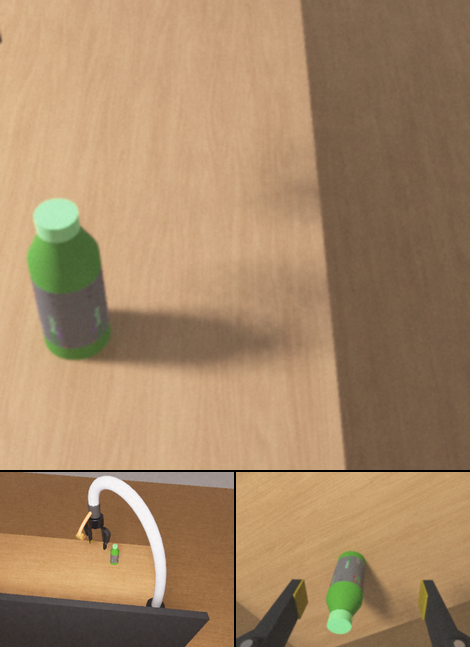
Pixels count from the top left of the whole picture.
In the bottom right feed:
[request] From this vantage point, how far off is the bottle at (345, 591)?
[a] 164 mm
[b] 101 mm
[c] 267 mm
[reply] c
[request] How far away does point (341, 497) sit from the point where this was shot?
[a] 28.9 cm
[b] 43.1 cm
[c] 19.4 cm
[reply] a
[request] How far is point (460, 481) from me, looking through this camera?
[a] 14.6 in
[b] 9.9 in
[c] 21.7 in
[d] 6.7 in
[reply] b
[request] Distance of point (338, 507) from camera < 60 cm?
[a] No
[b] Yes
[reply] b
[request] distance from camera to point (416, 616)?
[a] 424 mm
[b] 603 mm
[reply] a
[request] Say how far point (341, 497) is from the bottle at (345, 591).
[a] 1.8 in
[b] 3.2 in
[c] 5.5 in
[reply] c
